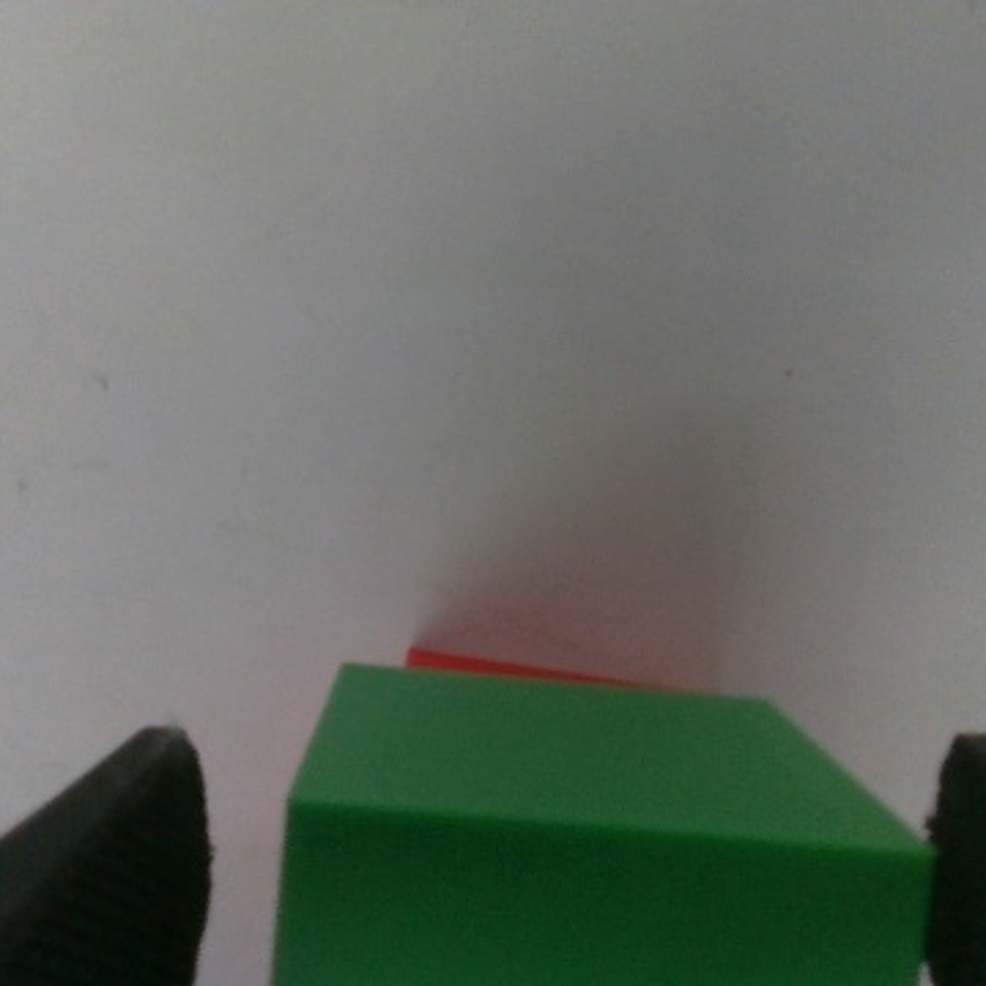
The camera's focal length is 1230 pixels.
Fingertips to the green cube located at (598, 839), what's the distance?
(a) 2.6 centimeters (b) 4.7 centimeters
a
